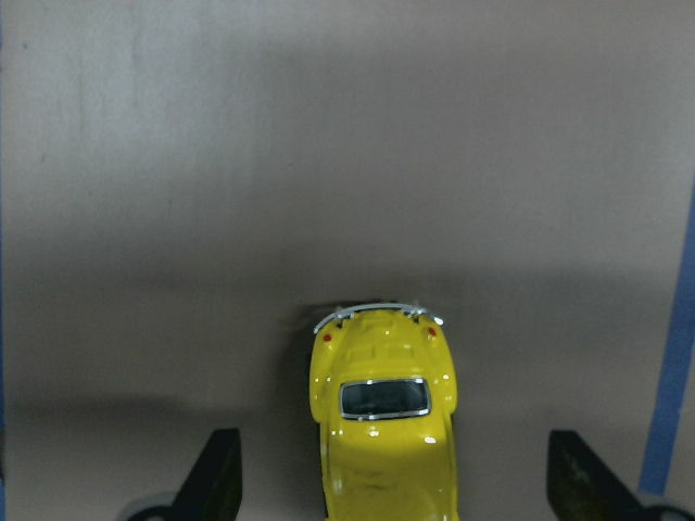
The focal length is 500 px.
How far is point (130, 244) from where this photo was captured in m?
0.170

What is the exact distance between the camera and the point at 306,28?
157 mm

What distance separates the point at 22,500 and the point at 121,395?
2.35 inches

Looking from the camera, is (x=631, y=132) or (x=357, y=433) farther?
(x=631, y=132)

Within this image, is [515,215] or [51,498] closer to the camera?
[515,215]

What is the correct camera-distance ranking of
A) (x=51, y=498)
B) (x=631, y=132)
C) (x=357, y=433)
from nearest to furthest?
(x=357, y=433), (x=631, y=132), (x=51, y=498)

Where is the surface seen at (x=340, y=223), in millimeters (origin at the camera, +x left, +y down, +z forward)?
(4, -12, 167)

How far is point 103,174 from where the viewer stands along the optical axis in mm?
166

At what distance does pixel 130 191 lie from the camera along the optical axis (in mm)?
167

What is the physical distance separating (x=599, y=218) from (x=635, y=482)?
98 mm

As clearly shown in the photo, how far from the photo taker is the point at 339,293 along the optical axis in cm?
17.1

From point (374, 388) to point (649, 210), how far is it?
0.109 metres

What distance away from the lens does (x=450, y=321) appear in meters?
0.172

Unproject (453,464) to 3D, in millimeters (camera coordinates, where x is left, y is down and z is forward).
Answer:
(-29, 58, 143)

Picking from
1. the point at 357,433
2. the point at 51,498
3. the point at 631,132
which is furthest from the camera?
the point at 51,498

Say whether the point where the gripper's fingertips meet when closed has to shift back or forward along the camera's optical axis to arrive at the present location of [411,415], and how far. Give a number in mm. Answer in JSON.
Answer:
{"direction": "back", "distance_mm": 22}

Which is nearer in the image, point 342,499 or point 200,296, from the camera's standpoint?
point 342,499

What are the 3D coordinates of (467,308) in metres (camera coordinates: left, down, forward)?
(-0.039, 0.017, 0.172)

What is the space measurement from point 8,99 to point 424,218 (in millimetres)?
141

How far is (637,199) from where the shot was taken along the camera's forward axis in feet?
0.540

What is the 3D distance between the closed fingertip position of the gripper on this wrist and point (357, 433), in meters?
0.028

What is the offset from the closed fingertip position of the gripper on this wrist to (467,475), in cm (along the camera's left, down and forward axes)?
(-3.0, 2.0, 2.2)

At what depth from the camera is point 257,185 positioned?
6.53 inches

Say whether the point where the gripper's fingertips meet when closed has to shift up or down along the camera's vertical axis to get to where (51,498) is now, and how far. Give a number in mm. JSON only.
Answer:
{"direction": "down", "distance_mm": 31}

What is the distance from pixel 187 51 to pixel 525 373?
0.511ft

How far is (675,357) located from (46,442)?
22.7cm

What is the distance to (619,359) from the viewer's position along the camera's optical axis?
174 mm
